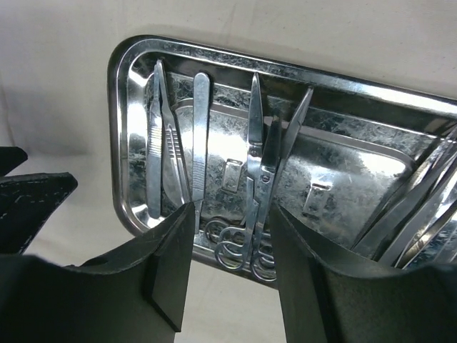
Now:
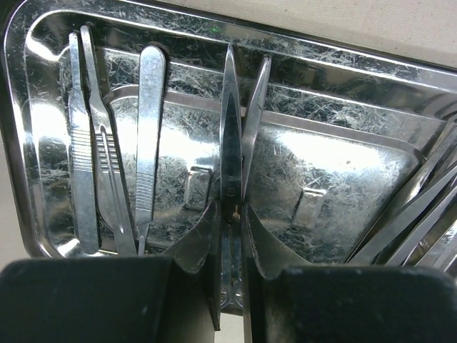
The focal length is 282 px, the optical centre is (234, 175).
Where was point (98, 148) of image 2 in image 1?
[166, 141]
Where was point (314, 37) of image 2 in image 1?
[317, 70]
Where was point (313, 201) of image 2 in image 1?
[320, 194]
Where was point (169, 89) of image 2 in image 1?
[215, 102]
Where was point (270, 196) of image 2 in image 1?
[286, 187]
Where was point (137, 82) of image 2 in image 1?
[193, 96]
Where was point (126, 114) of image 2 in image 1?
[185, 118]
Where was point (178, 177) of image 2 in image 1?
[218, 165]
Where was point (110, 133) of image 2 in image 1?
[175, 130]
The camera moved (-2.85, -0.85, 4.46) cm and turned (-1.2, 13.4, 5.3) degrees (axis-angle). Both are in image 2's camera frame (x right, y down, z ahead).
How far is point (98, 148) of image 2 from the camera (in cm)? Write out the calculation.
Same point in image 1: (166, 141)
Lens distortion: small
With the camera's turn undone = (166, 141) rotated by (1.2, -13.4, -5.3) degrees = (87, 142)
Shift in x = 87 - 98 = -11 px
Pixels from centre = 87 - 234 = -147 px
Depth = (focal length × move right - pixels from centre × move ahead) / shift = (282 × (-2.85) - (-147) × 4.46) / (-11) = (-803.7 - (-655.62)) / (-11) = -148.08 / (-11) = 13.5 cm
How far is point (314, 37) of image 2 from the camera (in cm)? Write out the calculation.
Same point in image 1: (317, 70)
Lens distortion: small
With the camera's turn undone = (317, 70) rotated by (1.2, -13.4, -5.3) degrees = (239, 63)
Shift in x = 239 - 314 = -75 px
Pixels from centre = 239 - 234 = 5 px
Depth = (focal length × move right - pixels from centre × move ahead) / shift = (282 × (-2.85) - 5 × 4.46) / (-75) = (-803.7 - 22.3) / (-75) = -826 / (-75) = 11.0 cm
